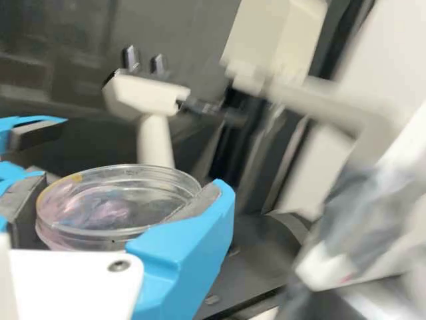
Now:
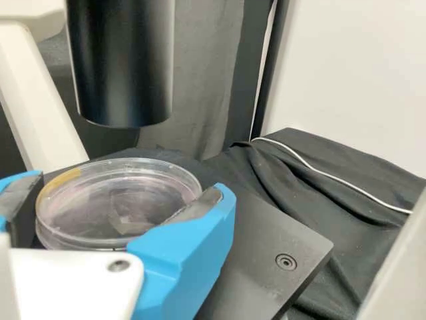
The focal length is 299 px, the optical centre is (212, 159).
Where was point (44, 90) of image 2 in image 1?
[165, 155]
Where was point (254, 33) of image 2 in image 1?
[286, 133]
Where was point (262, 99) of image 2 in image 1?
[282, 183]
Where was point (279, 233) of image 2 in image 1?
[276, 262]
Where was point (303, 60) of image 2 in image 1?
[320, 161]
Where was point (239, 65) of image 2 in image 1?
[270, 153]
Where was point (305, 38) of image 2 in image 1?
[325, 146]
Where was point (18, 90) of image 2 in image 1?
[153, 152]
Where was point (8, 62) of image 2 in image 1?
[152, 136]
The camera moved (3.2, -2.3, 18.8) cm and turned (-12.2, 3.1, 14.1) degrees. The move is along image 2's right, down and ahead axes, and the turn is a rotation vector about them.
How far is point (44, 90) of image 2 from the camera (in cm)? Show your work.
In image 1: (165, 155)
Lens distortion: small
With the camera's turn undone = (165, 155) rotated by (12.2, -3.1, -14.1) degrees = (140, 105)
Parallax in x = 140 - 44 = 96 px
Pixels from centre = 140 - 212 = -72 px
Depth = (focal length * move right - pixels from centre * move ahead) / parallax = (299 * 3.2 - (-72) * 18.8) / 96 = (956.8 - (-1353.6)) / 96 = 2310.4 / 96 = 24.1 cm
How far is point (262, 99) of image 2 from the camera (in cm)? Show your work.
In image 1: (282, 183)
Lens distortion: small
With the camera's turn undone = (282, 183) rotated by (12.2, -3.1, -14.1) degrees = (262, 104)
Parallax in y = 104 - 99 = 5 px, too small to triangulate
Depth by eye ~ 85.5 cm
